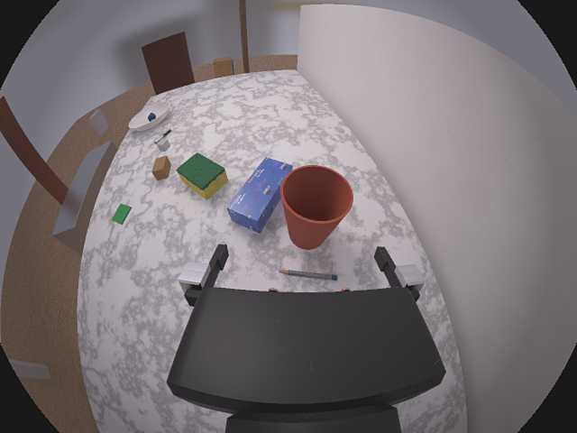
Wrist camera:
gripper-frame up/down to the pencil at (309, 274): 123 mm down
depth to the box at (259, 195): 312 mm
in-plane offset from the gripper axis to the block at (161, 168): 294 mm left and 10 mm up
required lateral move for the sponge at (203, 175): Left
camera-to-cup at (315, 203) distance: 309 mm
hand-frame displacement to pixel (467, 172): 256 mm right, 49 mm up and 104 mm forward
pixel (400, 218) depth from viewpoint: 348 mm
